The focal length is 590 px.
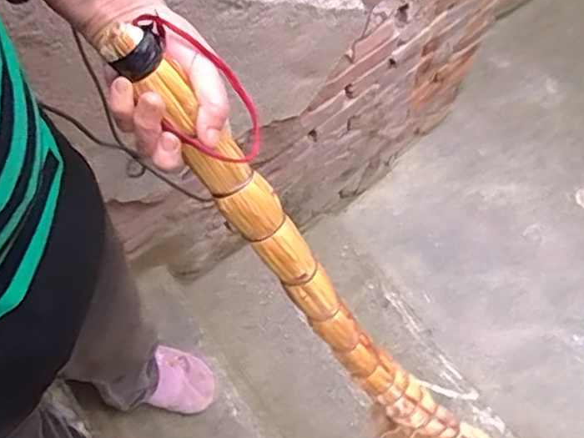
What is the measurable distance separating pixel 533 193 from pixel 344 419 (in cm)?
101.8

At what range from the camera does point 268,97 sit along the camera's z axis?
1.048 metres

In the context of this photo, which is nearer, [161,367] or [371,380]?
[371,380]

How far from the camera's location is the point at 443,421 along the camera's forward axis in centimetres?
68.3

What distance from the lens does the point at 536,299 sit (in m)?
1.750

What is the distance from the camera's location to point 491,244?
1797 mm

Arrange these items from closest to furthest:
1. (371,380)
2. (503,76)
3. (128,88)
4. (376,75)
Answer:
(128,88)
(371,380)
(376,75)
(503,76)

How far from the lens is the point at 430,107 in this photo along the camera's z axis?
1.744 m

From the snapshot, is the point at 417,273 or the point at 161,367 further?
the point at 417,273

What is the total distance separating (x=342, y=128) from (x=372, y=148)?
0.778 ft

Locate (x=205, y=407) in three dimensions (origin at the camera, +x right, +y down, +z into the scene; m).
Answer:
(-0.166, 0.362, 1.119)

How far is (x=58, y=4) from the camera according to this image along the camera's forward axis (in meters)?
0.415

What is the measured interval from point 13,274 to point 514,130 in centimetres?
191.4

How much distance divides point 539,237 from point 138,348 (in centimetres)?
145.6

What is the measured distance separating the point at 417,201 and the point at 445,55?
479mm

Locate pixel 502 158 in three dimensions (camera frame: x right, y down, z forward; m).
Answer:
(0.674, -0.190, 1.924)

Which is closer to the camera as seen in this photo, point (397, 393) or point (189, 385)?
point (397, 393)

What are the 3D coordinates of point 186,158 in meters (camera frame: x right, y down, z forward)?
(-0.077, -0.044, 0.436)

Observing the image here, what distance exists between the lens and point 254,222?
47.5cm

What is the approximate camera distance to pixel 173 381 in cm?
109.9

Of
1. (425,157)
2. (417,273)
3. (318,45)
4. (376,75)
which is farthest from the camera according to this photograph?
(425,157)

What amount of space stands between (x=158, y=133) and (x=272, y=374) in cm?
101.2

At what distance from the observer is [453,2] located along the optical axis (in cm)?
133.6
